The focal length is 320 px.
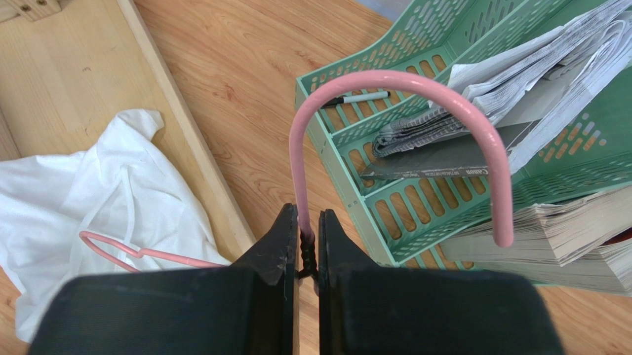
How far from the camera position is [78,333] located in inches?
1.19

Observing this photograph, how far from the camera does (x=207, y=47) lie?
47.4 centimetres

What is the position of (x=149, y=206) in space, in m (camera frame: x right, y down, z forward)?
(-0.208, 0.038, 0.405)

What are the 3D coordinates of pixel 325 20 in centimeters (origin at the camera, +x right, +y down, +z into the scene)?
(2.2, -24.5, 49.8)

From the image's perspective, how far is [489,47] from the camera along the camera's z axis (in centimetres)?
31.5

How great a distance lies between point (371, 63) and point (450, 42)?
143 mm

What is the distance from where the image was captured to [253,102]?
0.462 m

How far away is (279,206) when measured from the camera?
0.436 m

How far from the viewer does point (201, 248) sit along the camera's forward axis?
39.2 centimetres

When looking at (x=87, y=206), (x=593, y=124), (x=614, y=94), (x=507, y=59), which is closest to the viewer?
(x=507, y=59)

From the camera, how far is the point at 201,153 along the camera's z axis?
1.274 feet

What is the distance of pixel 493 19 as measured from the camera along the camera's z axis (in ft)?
1.281

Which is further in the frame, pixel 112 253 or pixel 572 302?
pixel 572 302

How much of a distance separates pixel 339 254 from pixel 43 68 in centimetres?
55.2

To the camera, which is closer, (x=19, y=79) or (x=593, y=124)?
(x=593, y=124)

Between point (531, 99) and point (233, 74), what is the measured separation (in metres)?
0.380

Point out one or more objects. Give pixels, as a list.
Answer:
- hanger (400, 82)
